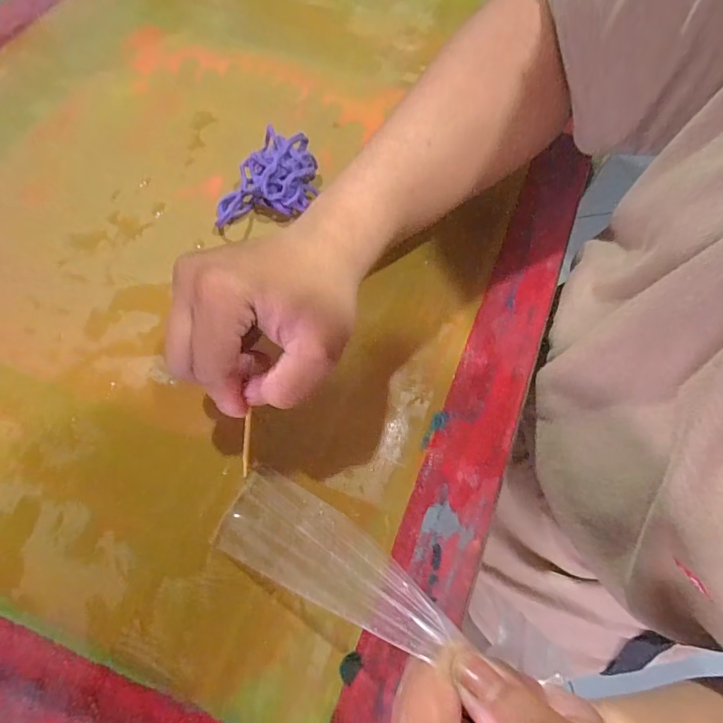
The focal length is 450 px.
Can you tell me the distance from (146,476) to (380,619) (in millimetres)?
141

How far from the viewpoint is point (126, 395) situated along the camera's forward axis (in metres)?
0.250

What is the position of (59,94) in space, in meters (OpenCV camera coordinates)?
(-0.231, -0.204, 0.381)

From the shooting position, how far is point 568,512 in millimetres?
257

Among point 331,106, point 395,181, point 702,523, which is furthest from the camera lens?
point 331,106

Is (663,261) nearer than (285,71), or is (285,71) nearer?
(663,261)

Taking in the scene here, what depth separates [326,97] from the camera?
37.3cm

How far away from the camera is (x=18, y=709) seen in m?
0.187

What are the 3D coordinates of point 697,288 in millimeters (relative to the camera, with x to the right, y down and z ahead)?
(128, -27, 164)

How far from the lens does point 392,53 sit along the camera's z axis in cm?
40.1

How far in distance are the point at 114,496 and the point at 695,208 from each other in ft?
0.945

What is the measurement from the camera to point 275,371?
0.674 ft

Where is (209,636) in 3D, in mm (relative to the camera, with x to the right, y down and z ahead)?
(-67, 123, 196)

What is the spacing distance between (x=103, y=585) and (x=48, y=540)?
0.037 m

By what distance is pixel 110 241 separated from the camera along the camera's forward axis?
30.8 cm

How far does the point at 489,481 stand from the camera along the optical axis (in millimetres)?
222

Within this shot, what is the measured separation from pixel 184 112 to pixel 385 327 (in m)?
0.246

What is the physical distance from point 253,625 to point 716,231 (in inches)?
9.82

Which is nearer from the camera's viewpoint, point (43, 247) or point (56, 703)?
point (56, 703)

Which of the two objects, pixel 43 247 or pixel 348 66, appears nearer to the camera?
pixel 43 247

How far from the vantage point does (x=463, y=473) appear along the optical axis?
22.6 centimetres

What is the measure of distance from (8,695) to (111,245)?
244mm

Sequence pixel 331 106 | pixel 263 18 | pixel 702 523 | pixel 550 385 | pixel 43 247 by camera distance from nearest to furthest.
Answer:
1. pixel 702 523
2. pixel 550 385
3. pixel 43 247
4. pixel 331 106
5. pixel 263 18
